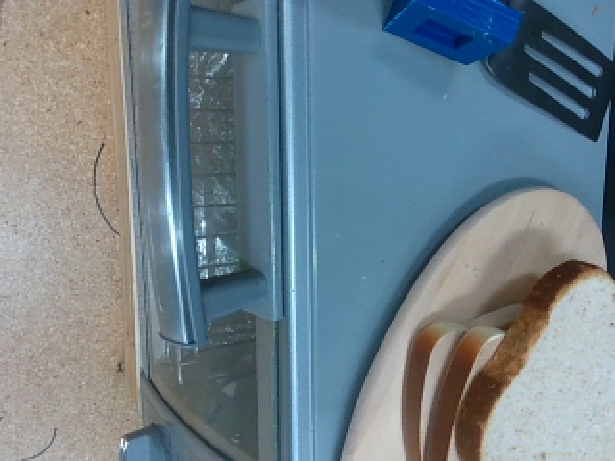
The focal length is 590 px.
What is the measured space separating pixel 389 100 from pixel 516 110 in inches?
2.84

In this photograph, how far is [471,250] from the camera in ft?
0.858

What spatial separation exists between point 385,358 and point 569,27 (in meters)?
0.185

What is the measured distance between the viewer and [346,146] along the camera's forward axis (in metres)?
0.247

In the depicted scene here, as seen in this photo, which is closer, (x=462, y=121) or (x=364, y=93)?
(x=364, y=93)

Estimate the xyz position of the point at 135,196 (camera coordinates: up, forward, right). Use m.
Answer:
(0.020, 0.386, -0.119)

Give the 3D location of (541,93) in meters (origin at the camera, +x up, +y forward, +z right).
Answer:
(0.065, 0.287, 0.109)

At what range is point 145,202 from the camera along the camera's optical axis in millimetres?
219

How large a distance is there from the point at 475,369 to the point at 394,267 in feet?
0.188

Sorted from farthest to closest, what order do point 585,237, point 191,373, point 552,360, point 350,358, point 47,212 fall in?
1. point 47,212
2. point 191,373
3. point 585,237
4. point 350,358
5. point 552,360

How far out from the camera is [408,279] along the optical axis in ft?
0.881

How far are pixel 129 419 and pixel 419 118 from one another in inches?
14.17

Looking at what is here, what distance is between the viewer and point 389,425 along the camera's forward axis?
0.844 ft

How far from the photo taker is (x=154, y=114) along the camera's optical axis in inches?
8.18

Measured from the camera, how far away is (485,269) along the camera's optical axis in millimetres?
266

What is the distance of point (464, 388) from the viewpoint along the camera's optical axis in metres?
0.230

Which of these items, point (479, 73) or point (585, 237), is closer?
point (479, 73)

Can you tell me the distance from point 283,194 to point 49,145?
256 mm

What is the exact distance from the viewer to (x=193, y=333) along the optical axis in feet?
0.722

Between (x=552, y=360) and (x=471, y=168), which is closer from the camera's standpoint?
(x=552, y=360)

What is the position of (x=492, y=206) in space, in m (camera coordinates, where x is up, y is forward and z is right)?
(0.010, 0.268, 0.080)

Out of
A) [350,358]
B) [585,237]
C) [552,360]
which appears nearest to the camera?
[552,360]

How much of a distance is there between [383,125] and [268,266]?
0.078 metres
